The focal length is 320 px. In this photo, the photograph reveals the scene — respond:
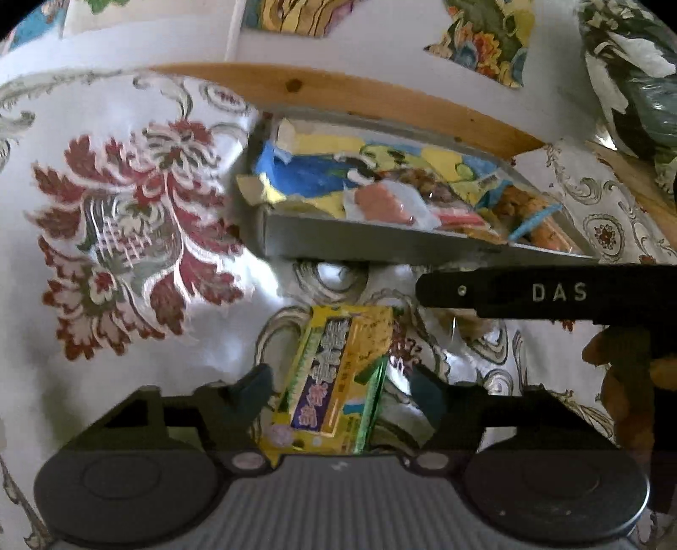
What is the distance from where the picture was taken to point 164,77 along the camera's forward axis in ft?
0.67

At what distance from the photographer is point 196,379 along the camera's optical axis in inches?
5.74

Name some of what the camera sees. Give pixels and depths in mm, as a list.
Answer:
- grey tray (360, 243): 209 mm
- yellow snack packet (334, 380): 158 mm
- floral cloth (126, 236): 147 mm

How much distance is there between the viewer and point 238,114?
0.26 metres

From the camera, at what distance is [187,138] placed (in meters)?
0.20

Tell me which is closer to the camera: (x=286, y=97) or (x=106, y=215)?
(x=106, y=215)

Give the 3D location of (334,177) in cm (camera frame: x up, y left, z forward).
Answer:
(11.5, 0.6, 29.8)

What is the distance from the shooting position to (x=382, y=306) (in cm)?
18.8

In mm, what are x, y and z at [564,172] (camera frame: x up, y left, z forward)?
(188, -346, 369)

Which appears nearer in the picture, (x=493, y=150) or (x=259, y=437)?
(x=259, y=437)

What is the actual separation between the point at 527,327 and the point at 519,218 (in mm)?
110

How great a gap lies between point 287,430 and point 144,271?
0.373 ft

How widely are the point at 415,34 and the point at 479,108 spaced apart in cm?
18.8

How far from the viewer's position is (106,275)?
0.13 m

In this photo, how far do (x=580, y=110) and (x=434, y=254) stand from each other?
0.73 meters

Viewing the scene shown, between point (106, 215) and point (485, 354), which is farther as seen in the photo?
point (485, 354)

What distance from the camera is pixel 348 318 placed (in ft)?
0.61

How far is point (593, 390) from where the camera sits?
0.21 metres
